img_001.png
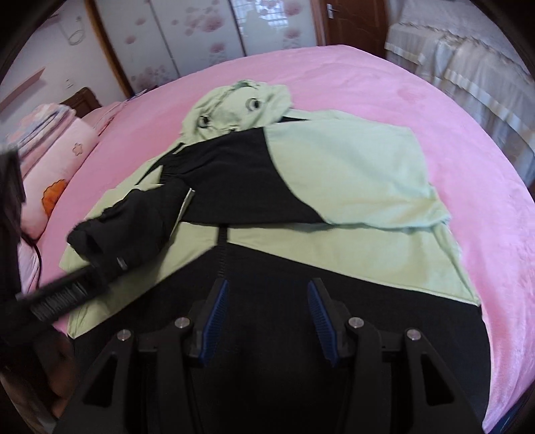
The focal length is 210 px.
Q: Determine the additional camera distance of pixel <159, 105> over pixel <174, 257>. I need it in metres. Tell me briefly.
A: Roughly 0.468 metres farther from the camera.
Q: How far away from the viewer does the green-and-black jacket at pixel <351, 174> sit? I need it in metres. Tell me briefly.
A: 0.242 metres, roughly.
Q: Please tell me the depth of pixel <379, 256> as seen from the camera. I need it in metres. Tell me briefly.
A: Depth: 0.178 metres.
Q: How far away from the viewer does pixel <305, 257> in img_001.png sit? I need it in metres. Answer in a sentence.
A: That's 0.194 metres.
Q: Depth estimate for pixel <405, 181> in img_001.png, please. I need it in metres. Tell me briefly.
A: 0.211 metres from the camera.
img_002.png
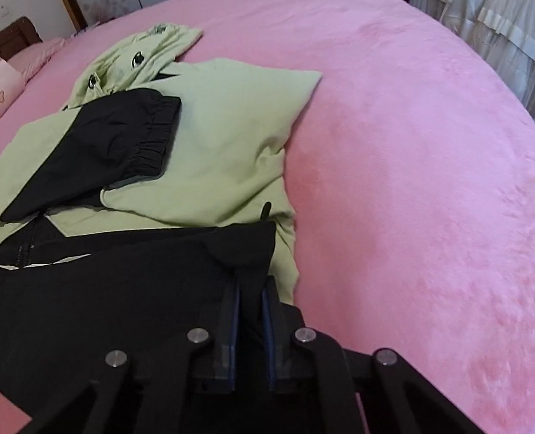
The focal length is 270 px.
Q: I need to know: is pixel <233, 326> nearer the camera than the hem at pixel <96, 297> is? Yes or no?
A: yes
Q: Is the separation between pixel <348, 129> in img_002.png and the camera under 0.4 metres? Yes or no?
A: yes
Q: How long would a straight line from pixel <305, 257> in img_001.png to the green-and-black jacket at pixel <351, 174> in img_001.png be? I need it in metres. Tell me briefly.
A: 0.130 metres
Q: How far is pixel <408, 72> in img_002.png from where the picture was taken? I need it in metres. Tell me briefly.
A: About 0.274 metres from the camera.
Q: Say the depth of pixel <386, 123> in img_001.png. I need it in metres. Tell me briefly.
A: Close to 0.293 metres.
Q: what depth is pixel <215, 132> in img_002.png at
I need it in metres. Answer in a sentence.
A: Pixel <215, 132> in img_002.png sits about 0.237 metres away.
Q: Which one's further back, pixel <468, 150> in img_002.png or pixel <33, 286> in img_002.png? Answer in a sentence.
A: Pixel <468, 150> in img_002.png is deeper.
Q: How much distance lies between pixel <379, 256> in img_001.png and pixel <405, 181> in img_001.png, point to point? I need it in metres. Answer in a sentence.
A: My estimate is 0.113 metres.
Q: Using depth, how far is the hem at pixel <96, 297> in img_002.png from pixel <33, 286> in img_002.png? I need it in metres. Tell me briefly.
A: roughly 0.085 metres
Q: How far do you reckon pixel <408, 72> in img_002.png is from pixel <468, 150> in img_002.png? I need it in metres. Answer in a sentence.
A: That's roughly 0.148 metres.
